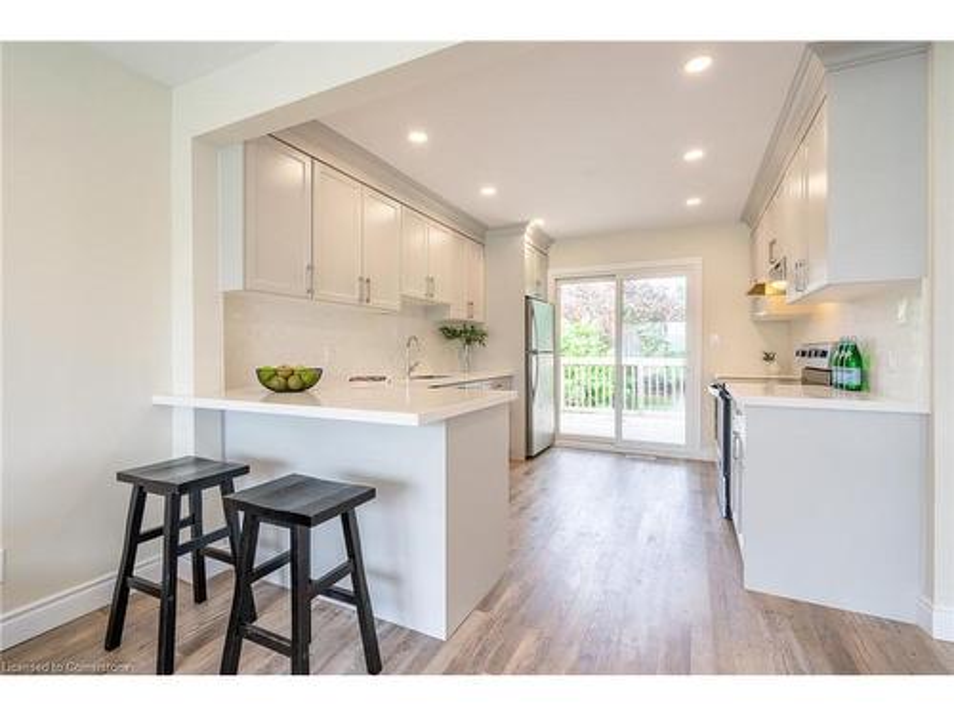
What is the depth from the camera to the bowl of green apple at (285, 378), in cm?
215.2
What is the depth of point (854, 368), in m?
2.455
